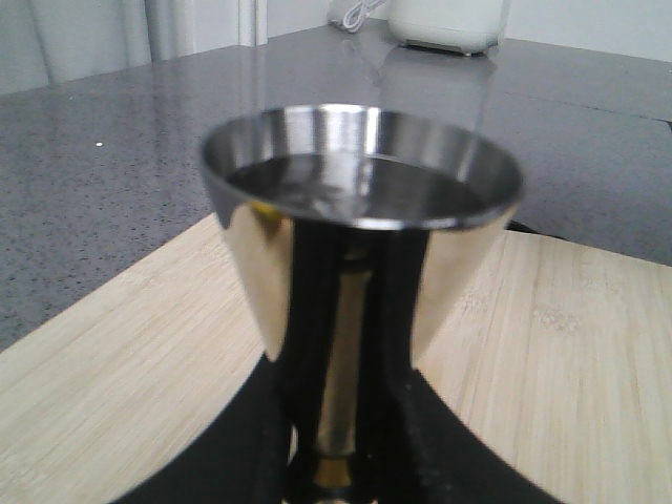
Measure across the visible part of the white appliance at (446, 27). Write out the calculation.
Real span ≈ 20.3 cm
Endpoints: (389, 27), (504, 27)
Span in pixels = 504 − 389 = 115 px
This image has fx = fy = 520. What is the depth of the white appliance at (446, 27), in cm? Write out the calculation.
Depth = focal length × real span / span in pixels = 520 × 20.3 / 115 = 91.8 cm
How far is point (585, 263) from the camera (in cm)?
28.8
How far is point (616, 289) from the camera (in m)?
0.27
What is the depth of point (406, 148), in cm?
10.3
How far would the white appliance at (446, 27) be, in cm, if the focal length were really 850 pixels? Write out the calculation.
Depth = focal length × real span / span in pixels = 850 × 20.3 / 115 = 150.0 cm
